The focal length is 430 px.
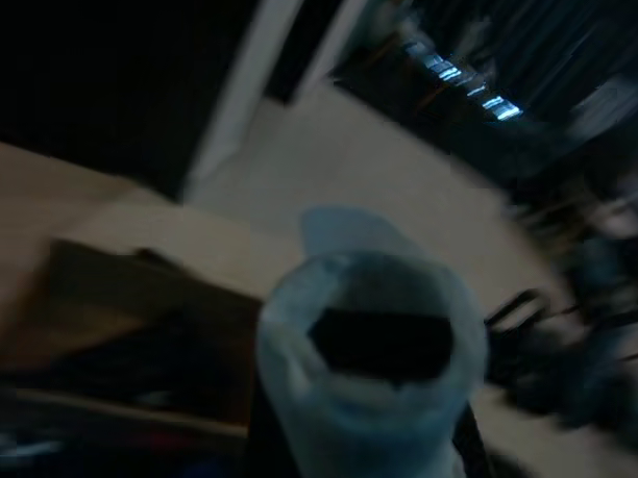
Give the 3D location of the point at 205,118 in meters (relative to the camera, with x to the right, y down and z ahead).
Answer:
(-0.263, -0.281, 0.984)

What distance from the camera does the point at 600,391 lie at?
1.011ft

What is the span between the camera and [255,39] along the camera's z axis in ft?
3.073

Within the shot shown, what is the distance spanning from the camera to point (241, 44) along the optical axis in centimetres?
89.4

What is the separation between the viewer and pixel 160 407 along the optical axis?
66.7 cm

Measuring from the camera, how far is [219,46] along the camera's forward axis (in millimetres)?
898

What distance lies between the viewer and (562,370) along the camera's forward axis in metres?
0.320

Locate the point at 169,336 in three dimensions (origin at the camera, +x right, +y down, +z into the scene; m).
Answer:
(-0.256, 0.167, 0.726)

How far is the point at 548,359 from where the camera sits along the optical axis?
327mm

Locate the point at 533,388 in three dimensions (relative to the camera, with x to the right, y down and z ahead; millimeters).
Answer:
(165, 115, 326)

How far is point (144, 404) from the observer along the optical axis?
0.654 metres

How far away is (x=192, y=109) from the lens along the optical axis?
3.206 ft

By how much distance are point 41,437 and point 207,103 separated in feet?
2.321
